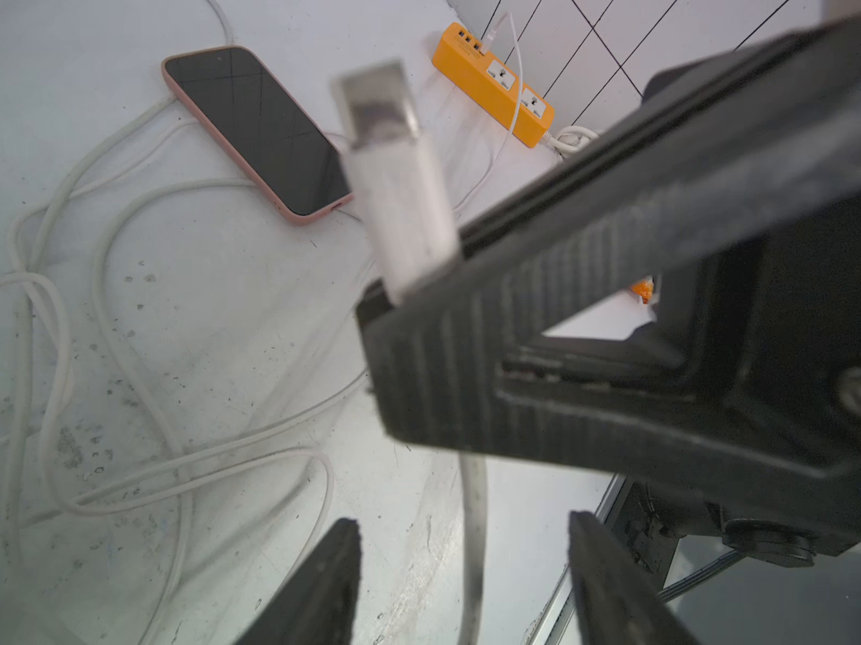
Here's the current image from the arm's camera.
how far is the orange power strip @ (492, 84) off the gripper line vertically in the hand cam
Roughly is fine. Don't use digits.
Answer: up thirteen centimetres
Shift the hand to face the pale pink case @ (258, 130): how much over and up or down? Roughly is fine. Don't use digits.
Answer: left fifteen centimetres, then up nine centimetres
